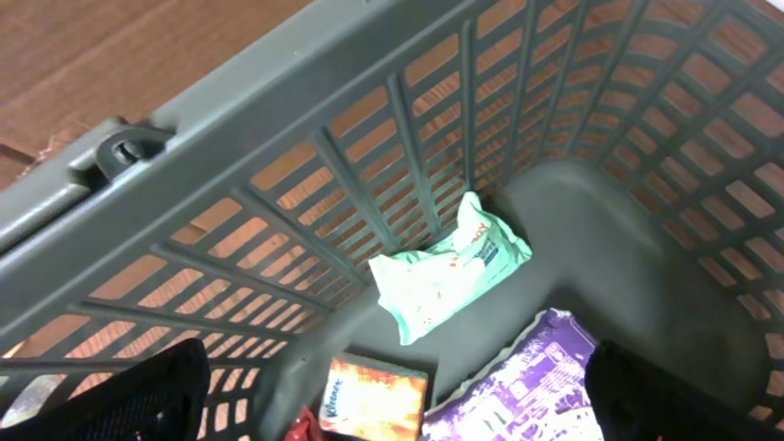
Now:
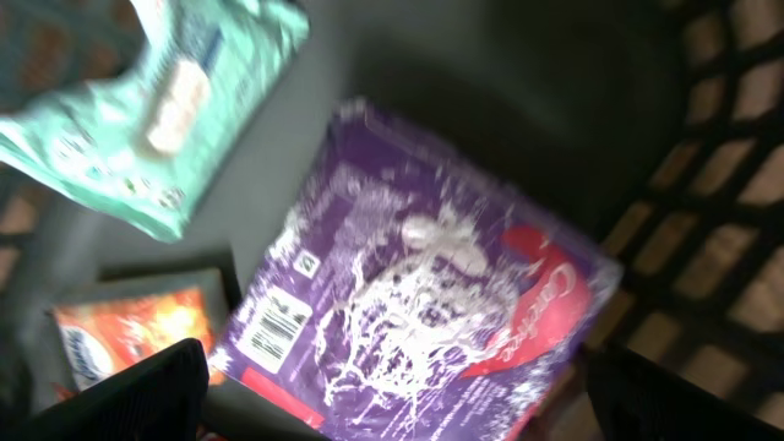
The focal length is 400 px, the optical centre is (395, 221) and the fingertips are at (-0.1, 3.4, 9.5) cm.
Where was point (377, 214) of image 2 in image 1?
[569, 376]
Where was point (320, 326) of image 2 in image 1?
[516, 430]
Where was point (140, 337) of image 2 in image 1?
[379, 397]
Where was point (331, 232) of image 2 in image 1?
[539, 376]
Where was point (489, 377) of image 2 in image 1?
out of view
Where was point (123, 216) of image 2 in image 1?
[398, 321]
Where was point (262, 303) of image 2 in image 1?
[483, 403]
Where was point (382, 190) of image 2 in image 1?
[575, 363]
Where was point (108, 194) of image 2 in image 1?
[400, 307]
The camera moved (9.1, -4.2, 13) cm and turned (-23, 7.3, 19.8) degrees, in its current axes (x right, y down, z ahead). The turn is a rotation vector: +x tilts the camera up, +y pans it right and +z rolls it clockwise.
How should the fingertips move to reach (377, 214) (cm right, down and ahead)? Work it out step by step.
Match in image 1: (569, 376)
Lens distortion: small
Without the rotation = (569, 376) rotated by (23, -7.3, -19.8) degrees = (518, 155)
Parallax in x = 518 - 377 = 141 px
Pixels from centre = 518 - 395 = 123 px
Depth = (focal length * move right - pixels from centre * move ahead) / parallax = (400 * 9.1 - 123 * 13) / 141 = (3640 - 1599) / 141 = 2041 / 141 = 14.5 cm
Right of the camera = (x - centre x) * depth / focal length = (377 - 395) * 14.5 / 400 = -0.7 cm
Down from the camera = (y - centre y) * depth / focal length = (214 - 221) * 14.5 / 400 = -0.3 cm
Offset = (right, down, depth) - fingertips = (-0.7, -0.3, 14.5) - (-0.1, 3.4, 9.5) = (-0.6, -3.7, 5.0) cm
Between the fingers? no
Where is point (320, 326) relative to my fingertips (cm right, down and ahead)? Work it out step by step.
Match in image 1: (516, 430)
Lens distortion: small
Without the rotation = (516, 430) rotated by (23, -7.3, -19.8) degrees = (484, 215)
Parallax in x = 484 - 320 = 164 px
Pixels from centre = 484 - 395 = 89 px
Depth = (focal length * move right - pixels from centre * move ahead) / parallax = (400 * 9.1 - 89 * 13) / 164 = (3640 - 1157) / 164 = 2483 / 164 = 15.1 cm
Right of the camera = (x - centre x) * depth / focal length = (320 - 395) * 15.1 / 400 = -2.8 cm
Down from the camera = (y - centre y) * depth / focal length = (326 - 221) * 15.1 / 400 = 4.0 cm
Offset = (right, down, depth) - fingertips = (-2.8, 4.0, 15.1) - (-0.1, 3.4, 9.5) = (-2.7, 0.6, 5.6) cm
Between the fingers? no
